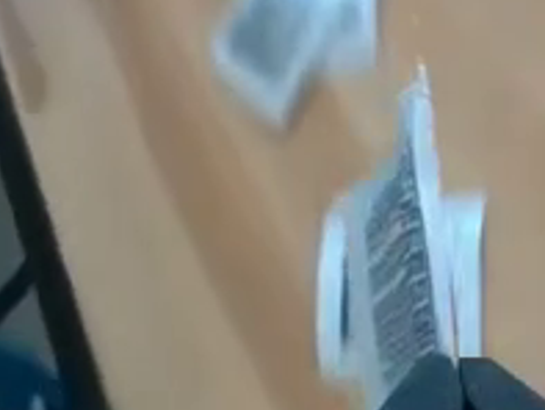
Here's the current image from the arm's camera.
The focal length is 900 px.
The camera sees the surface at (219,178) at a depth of 0.332 meters.
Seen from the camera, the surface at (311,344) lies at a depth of 0.283 meters.
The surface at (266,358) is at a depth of 0.295 meters.
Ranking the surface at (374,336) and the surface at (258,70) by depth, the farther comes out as the surface at (258,70).
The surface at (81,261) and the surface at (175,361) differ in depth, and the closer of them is the surface at (175,361).
